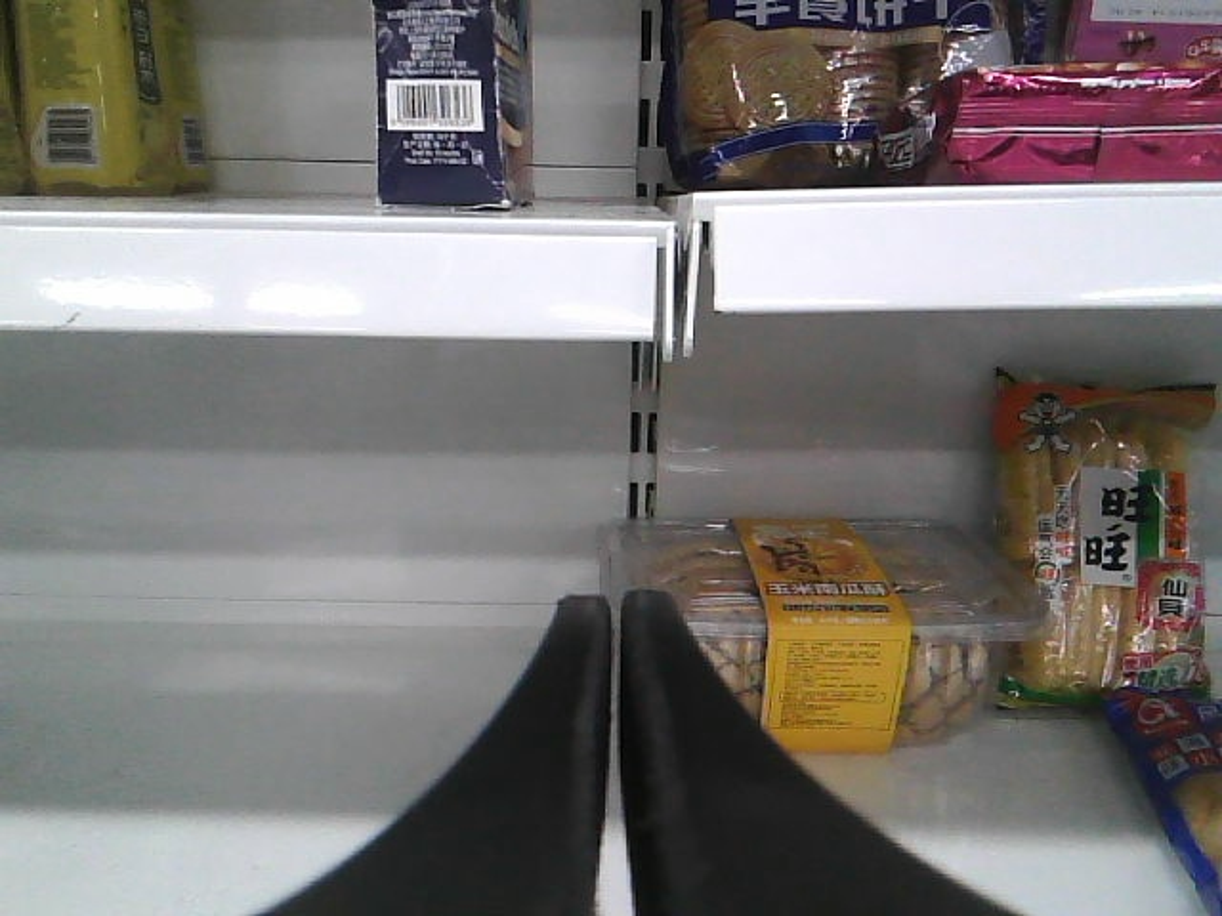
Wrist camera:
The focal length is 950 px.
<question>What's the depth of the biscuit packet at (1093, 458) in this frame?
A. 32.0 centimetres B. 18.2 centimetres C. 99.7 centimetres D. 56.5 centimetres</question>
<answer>D.</answer>
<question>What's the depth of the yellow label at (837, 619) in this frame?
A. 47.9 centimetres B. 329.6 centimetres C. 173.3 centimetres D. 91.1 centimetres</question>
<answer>A.</answer>
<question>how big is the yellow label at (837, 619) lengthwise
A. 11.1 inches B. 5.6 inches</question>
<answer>B.</answer>
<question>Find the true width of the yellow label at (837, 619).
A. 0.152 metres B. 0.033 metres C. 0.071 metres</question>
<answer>C.</answer>
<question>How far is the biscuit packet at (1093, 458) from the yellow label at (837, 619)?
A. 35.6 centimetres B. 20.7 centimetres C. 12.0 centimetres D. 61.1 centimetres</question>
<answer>B.</answer>
